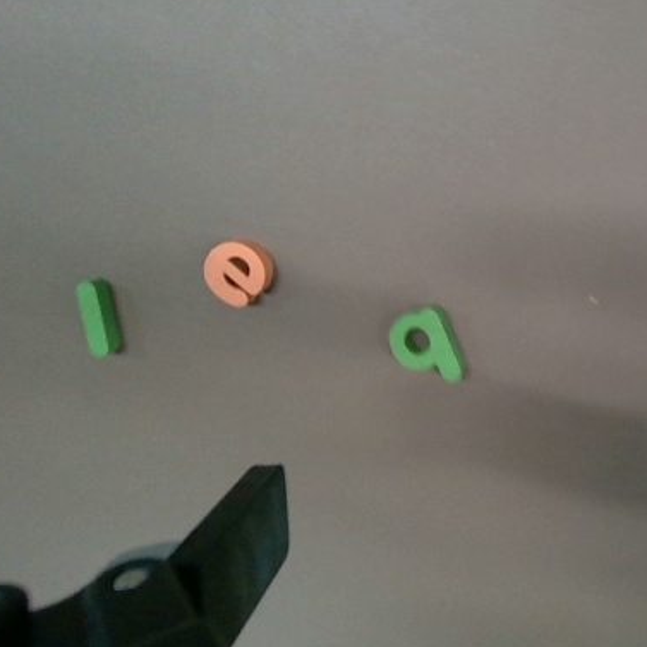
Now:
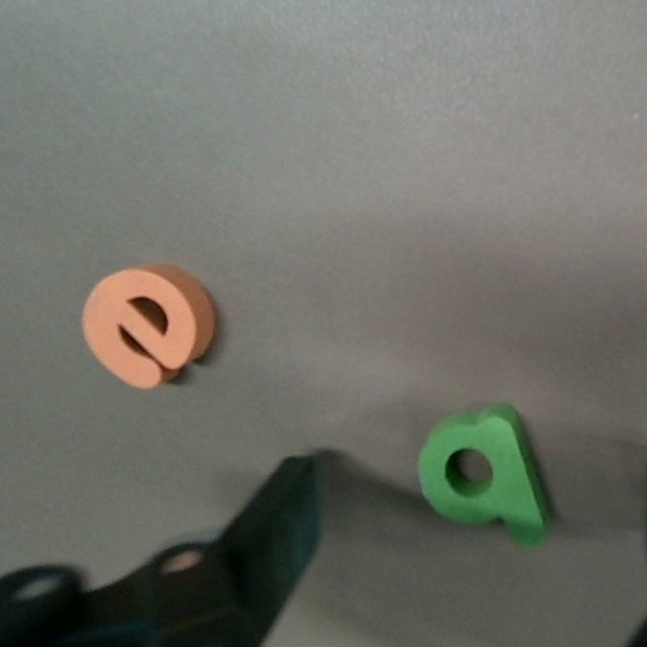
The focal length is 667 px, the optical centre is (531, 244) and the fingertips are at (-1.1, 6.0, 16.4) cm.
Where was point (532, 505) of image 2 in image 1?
[454, 360]
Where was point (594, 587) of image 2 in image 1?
[495, 405]
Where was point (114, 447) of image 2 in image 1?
[222, 341]
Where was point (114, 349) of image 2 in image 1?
[221, 285]
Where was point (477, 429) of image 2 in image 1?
[420, 318]
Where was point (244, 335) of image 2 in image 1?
[290, 275]
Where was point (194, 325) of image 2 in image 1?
[264, 272]
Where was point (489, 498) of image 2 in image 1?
[429, 356]
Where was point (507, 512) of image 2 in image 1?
[440, 363]
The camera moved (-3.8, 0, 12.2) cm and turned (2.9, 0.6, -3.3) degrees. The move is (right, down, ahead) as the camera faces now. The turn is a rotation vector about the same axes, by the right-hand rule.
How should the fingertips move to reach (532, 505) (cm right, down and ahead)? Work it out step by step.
Same point in image 1: (454, 360)
Lens distortion: small
Corrected for the turn = (454, 360) rotated by (-2.9, -0.6, 3.3) degrees = (439, 390)
Parallax in y = 390 - 505 = -115 px
Pixels from centre = 390 - 244 = 146 px
Depth = (focal length * move down - pixels from centre * move ahead) / parallax = (667 * 0 - 146 * 12.2) / (-115) = (0 - 1781.2) / (-115) = -1781.2 / (-115) = 15.5 cm
Right of the camera = (x - centre x) * depth / focal length = (532 - 531) * 15.5 / 667 = 0.0 cm
Down from the camera = (y - centre y) * depth / focal length = (505 - 244) * 15.5 / 667 = 6.1 cm
From the fingertips = (right, down, depth) - fingertips = (0.0, 6.1, 15.5) - (-1.1, 6.0, 16.4) = (1.1, 0.1, -0.9) cm
Between the fingers? yes
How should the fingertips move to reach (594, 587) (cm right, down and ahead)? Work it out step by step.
Same point in image 1: (495, 405)
Lens distortion: small
Corrected for the turn = (495, 405) rotated by (-2.9, -0.6, 3.3) degrees = (477, 439)
Parallax in y = 439 - 587 = -148 px
Pixels from centre = 439 - 244 = 195 px
Depth = (focal length * move down - pixels from centre * move ahead) / parallax = (667 * 0 - 195 * 12.2) / (-148) = (0 - 2379) / (-148) = -2379 / (-148) = 16.1 cm
Right of the camera = (x - centre x) * depth / focal length = (594 - 531) * 16.1 / 667 = 1.5 cm
Down from the camera = (y - centre y) * depth / focal length = (587 - 244) * 16.1 / 667 = 8.3 cm
From the fingertips = (right, down, depth) - fingertips = (1.5, 8.3, 16.1) - (-1.1, 6.0, 16.4) = (2.6, 2.3, -0.3) cm
Between the fingers? no
